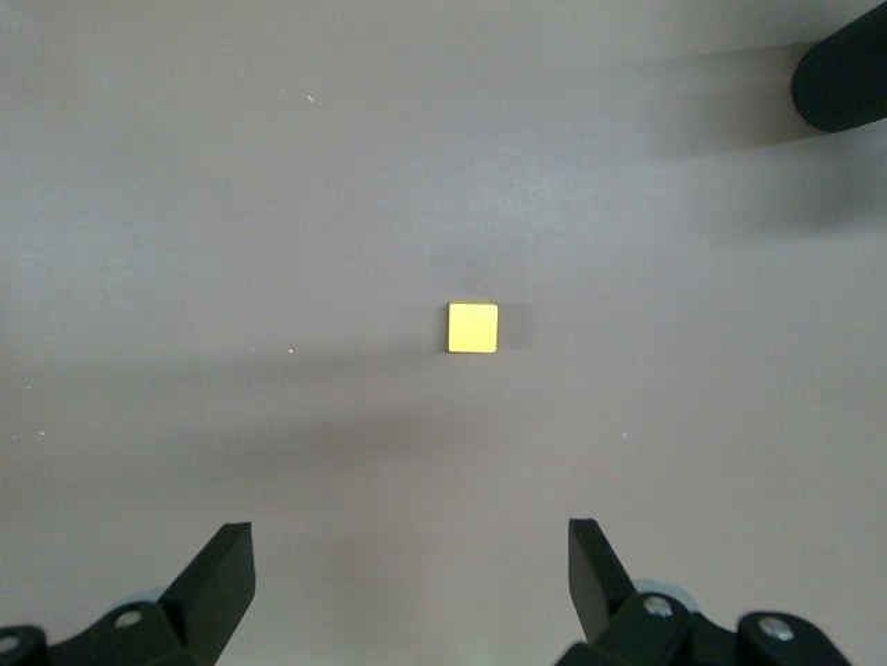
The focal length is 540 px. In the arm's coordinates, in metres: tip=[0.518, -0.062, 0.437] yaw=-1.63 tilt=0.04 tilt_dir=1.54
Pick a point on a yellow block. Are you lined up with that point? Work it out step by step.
Yellow block: pixel (473, 322)
Where the gripper would land: (447, 341)
Gap right in the picture ≈ 0.029 m
Gap up in the picture ≈ 0.026 m
Picture right, in the arm's axes = (cos(yaw), sin(yaw)) = (cos(-1.63), sin(-1.63)) = (-0.059, -0.998)
Picture up, in the arm's axes = (-sin(yaw), cos(yaw)) = (0.998, -0.059)
Move = gap right × picture right + gap up × picture up = 0.029 × (-0.059, -0.998) + 0.026 × (0.998, -0.059) = (0.024, -0.030) m
Goal = tip + move = (0.518, -0.062) + (0.024, -0.030) = (0.542, -0.092) m
Distance to move = √(0.024² + (-0.030)²) = 0.038 m
Lined up (within 0.02 m)? 0.038 ≥ 0.02, so no
